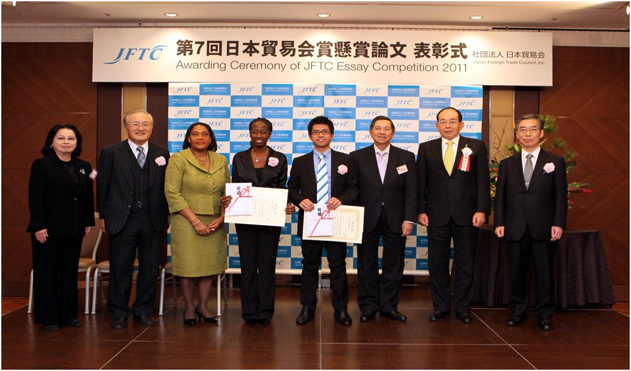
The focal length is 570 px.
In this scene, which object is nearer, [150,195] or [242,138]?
[150,195]

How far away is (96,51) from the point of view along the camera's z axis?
20.8ft

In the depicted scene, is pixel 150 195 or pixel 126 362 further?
pixel 150 195

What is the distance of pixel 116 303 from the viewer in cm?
452

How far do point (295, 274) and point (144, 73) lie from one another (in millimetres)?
2778

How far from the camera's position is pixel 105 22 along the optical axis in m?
6.47

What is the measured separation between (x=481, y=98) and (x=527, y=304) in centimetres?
245

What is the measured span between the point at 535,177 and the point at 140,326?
3.32 meters

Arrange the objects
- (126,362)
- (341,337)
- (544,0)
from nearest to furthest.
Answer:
(126,362), (341,337), (544,0)

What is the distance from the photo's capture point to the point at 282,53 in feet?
20.8

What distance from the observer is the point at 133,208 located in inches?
175

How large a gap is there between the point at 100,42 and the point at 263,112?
196cm

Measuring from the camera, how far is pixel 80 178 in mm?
4473

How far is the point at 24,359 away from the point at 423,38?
16.0 feet

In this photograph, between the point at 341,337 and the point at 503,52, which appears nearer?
the point at 341,337

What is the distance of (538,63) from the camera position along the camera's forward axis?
6332mm

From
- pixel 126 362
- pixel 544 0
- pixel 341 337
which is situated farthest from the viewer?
pixel 544 0

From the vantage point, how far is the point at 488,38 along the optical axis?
20.7 feet

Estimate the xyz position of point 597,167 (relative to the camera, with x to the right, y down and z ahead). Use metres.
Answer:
(3.21, -0.21, 6.52)

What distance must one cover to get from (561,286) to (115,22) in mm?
5436

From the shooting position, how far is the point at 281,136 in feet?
21.0

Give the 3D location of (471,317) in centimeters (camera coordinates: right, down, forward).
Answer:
(128, 108, 472)

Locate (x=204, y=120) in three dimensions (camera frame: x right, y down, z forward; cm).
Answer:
(-124, -72, 640)
